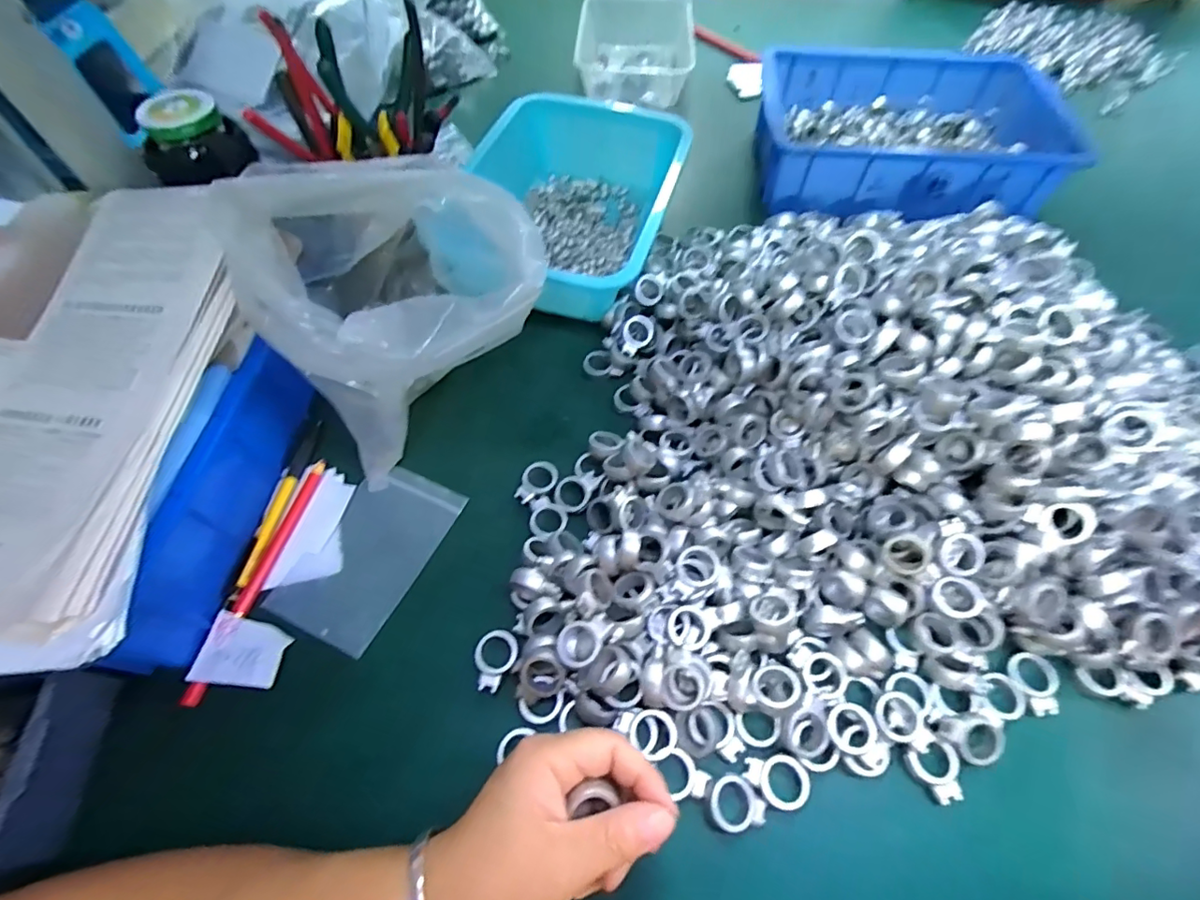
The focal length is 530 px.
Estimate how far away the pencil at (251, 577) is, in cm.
36.1
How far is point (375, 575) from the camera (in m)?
0.37
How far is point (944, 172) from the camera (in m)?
0.53
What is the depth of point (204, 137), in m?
0.34
